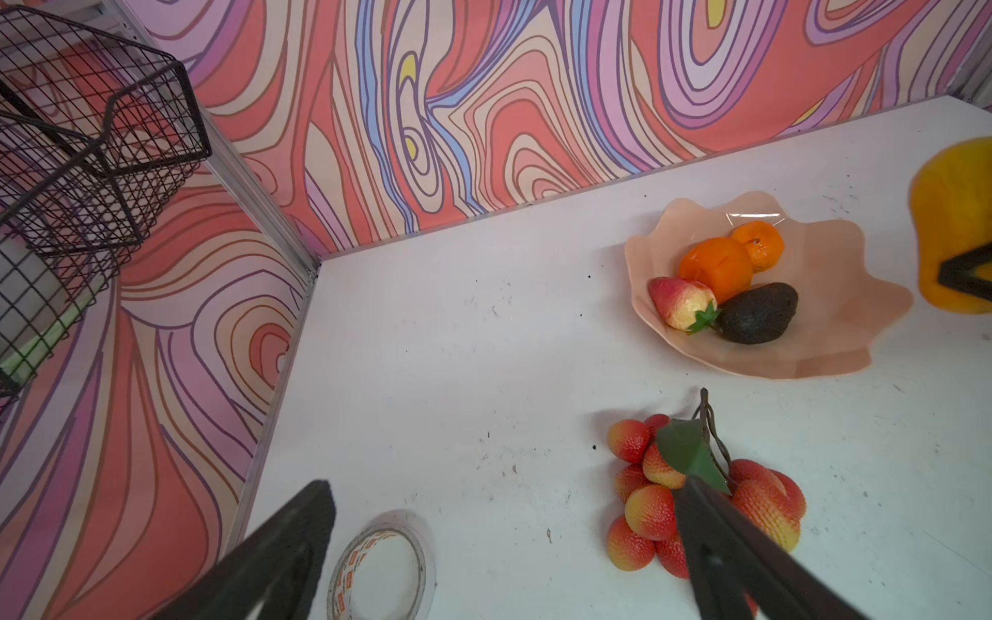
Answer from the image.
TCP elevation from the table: 27.4 centimetres
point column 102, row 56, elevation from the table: 33.5 centimetres
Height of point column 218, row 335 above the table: 7.0 centimetres
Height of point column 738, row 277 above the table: 6.1 centimetres
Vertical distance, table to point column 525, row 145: 8.2 centimetres
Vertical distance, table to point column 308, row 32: 29.2 centimetres
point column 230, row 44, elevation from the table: 30.4 centimetres
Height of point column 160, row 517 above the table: 4.0 centimetres
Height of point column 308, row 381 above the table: 0.0 centimetres
